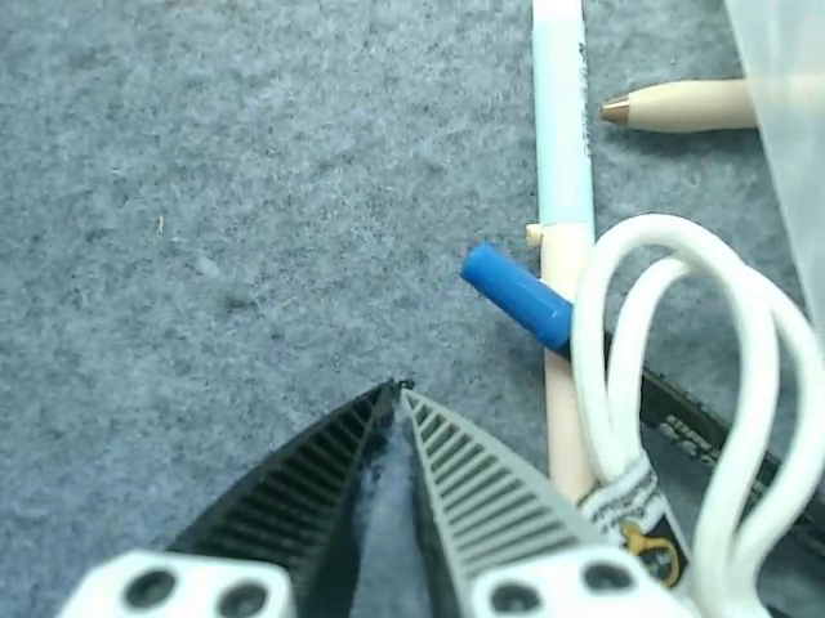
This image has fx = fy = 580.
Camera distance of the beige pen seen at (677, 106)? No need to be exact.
Approx. 13 cm
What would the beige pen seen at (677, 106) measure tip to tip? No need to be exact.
Approx. 3 cm
